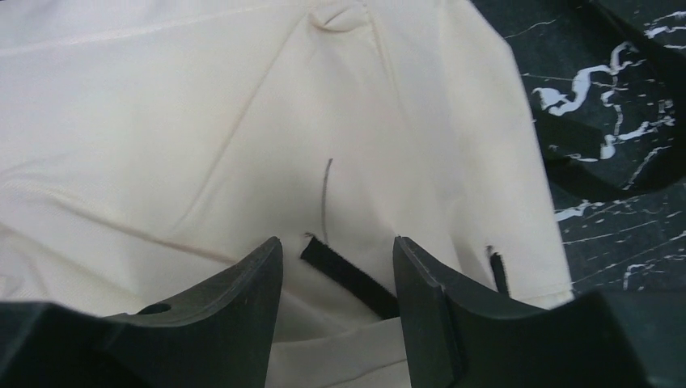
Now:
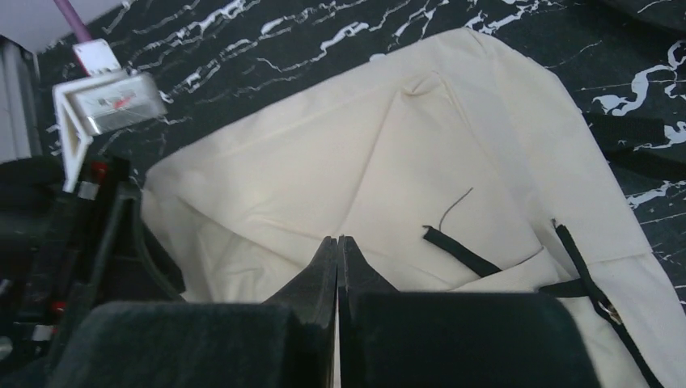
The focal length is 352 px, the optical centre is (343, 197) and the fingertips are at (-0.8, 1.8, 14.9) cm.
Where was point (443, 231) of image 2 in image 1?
[330, 246]
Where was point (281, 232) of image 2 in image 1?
[73, 216]
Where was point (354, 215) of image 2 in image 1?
[207, 201]
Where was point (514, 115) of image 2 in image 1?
[453, 89]
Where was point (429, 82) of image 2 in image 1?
[351, 16]
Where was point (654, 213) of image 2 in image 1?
[567, 234]
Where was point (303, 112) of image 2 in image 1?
[146, 15]
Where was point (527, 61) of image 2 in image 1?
[481, 20]
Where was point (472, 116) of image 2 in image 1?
[402, 80]
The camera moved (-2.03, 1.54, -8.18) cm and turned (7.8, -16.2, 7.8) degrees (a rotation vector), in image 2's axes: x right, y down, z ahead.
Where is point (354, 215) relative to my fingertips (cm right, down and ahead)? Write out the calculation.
In image 1: (207, 201)
Lens distortion: small
Corrected for the turn = (207, 201) rotated by (-7.8, 16.2, -7.8) degrees = (316, 259)
Parallax in y = 259 − 215 = 44 px
Pixels from centre = 259 − 197 = 62 px
Depth = (focal length × move down − pixels from centre × move ahead) ÷ parallax = (352 × 1.54 − 62 × (-8.18)) ÷ 44 = (542.08 − (-507.16)) ÷ 44 = 1049.24 ÷ 44 = 23.8 cm
Right of the camera = (x − centre x) × depth ÷ focal length = (354 − 343) × 23.8 ÷ 352 = 0.7 cm
Down from the camera = (y − centre y) × depth ÷ focal length = (215 − 197) × 23.8 ÷ 352 = 1.2 cm
Offset = (right, down, depth) − fingertips = (0.7, 1.2, 23.8) − (-0.8, 1.8, 14.9) = (1.5, -0.6, 8.9) cm
Is that point where the fingertips would close? no
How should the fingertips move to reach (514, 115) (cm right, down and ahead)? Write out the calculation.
In image 1: (453, 89)
Lens distortion: small
Corrected for the turn = (453, 89) rotated by (-7.8, 16.2, -7.8) degrees = (554, 107)
Parallax in x = 554 − 514 = 40 px
Pixels from centre = 554 − 343 = 211 px
Depth = (focal length × move right − pixels from centre × move ahead) ÷ parallax = (352 × (-2.03) − 211 × (-8.18)) ÷ 40 = (-714.56 − (-1725.98)) ÷ 40 = 1011.42 ÷ 40 = 25.3 cm
Right of the camera = (x − centre x) × depth ÷ focal length = (514 − 343) × 25.3 ÷ 352 = 12.3 cm
Down from the camera = (y − centre y) × depth ÷ focal length = (115 − 197) × 25.3 ÷ 352 = -5.9 cm
Offset = (right, down, depth) − fingertips = (12.3, -5.9, 25.3) − (-0.8, 1.8, 14.9) = (13.1, -7.7, 10.4) cm
Is that point where the fingertips would close? no
